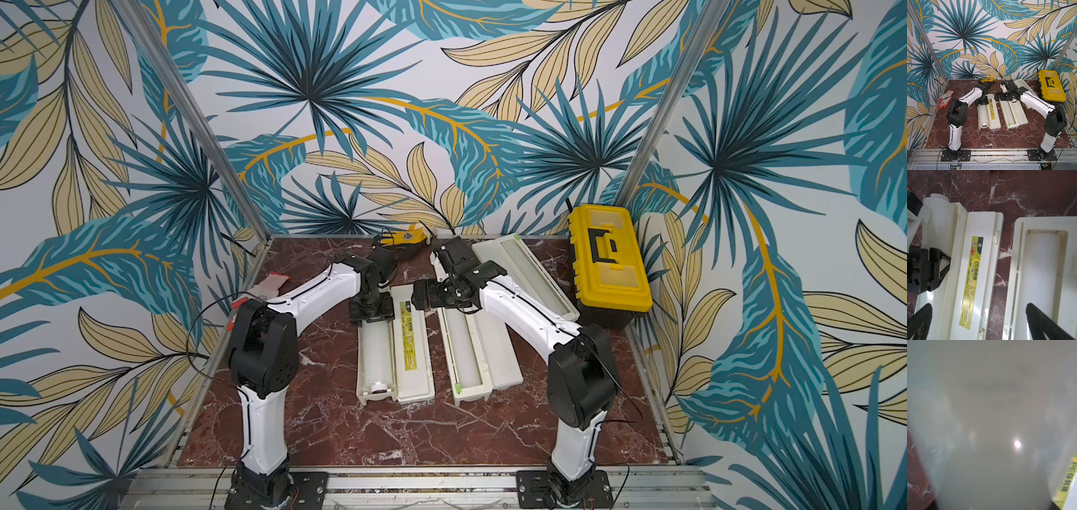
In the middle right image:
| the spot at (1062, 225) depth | 152 millimetres |
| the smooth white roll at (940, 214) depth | 192 millimetres |
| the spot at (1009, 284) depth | 166 millimetres |
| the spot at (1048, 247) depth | 166 millimetres |
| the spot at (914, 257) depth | 130 millimetres |
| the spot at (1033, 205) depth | 238 millimetres |
